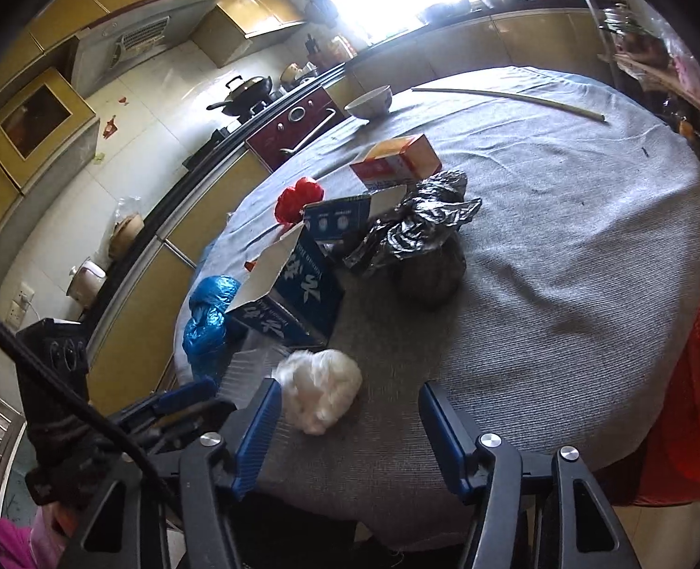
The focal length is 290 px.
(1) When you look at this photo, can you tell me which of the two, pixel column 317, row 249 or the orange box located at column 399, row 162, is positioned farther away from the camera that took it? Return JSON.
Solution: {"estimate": "orange box located at column 399, row 162"}
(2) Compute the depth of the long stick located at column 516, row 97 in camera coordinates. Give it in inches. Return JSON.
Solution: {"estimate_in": 12.3}
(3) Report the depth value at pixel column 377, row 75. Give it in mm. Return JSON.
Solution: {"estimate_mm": 1288}
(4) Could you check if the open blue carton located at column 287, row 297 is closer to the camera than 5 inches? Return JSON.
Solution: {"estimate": false}
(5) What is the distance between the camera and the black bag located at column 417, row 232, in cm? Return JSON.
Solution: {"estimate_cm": 14.5}
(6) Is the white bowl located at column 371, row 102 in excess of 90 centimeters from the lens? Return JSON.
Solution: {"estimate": false}
